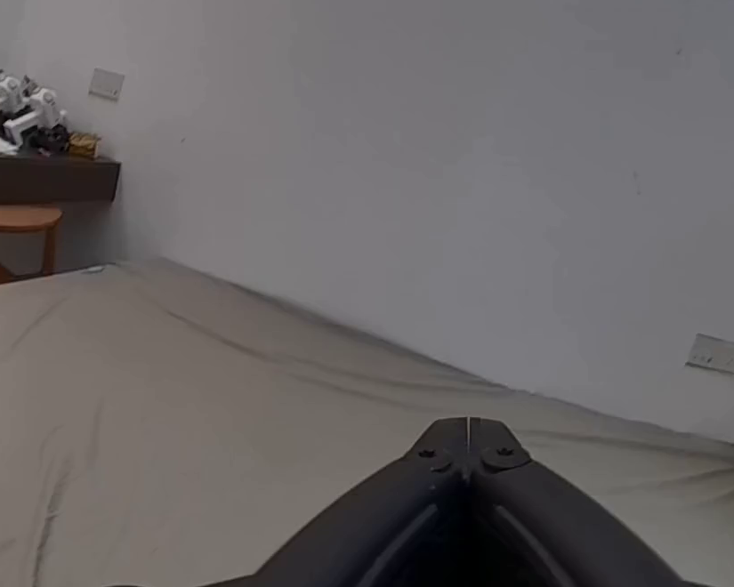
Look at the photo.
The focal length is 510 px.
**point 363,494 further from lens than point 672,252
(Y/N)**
N.

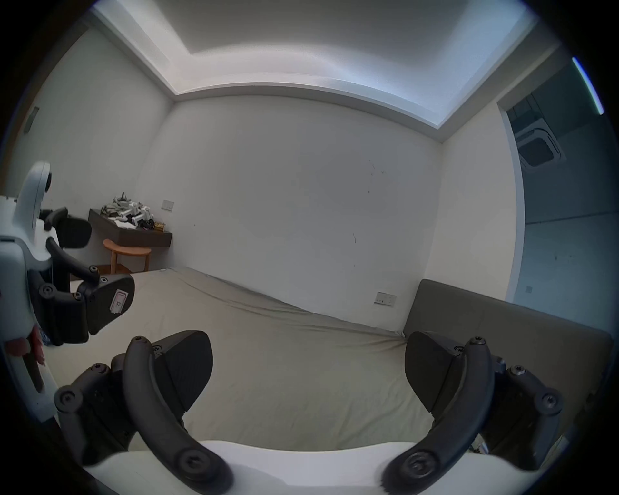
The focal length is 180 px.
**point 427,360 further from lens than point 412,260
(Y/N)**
N.

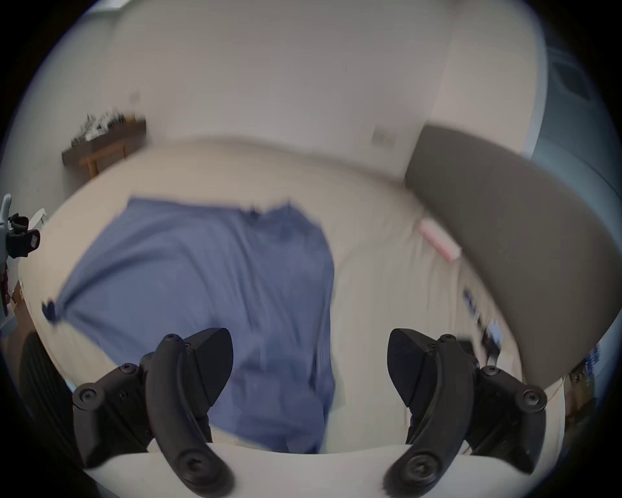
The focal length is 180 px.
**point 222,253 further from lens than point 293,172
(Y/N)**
N.

